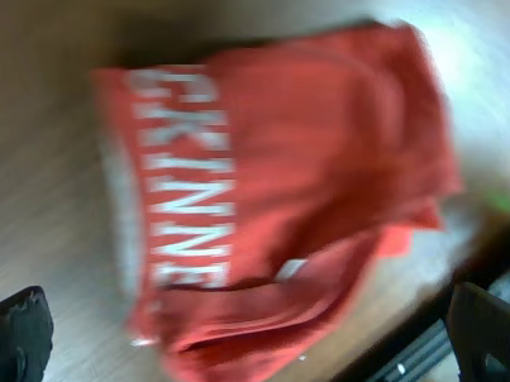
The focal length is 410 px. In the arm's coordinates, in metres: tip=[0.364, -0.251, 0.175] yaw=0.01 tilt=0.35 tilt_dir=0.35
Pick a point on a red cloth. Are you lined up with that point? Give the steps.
Red cloth: pixel (284, 137)
Where the gripper would land: (168, 144)
Offset right in the image ≈ 0.069 m
Offset up in the image ≈ -0.005 m
Image right, in the arm's axes = (cos(yaw), sin(yaw)) = (cos(0.01), sin(0.01)) = (1.000, 0.010)
Image up, in the arm's axes = (-sin(yaw), cos(yaw)) = (-0.010, 1.000)
Move = offset right · image right + offset up · image up = 0.069 · (1.000, 0.010) + (-0.005) · (-0.010, 1.000) = (0.069, -0.004) m
Goal = tip + move = (0.364, -0.251) + (0.069, -0.004) = (0.433, -0.255) m
Length of the move = √(0.069² + (-0.004)²) = 0.069 m
Lined up (within 0.02 m)? 0.069 ≥ 0.02, so no
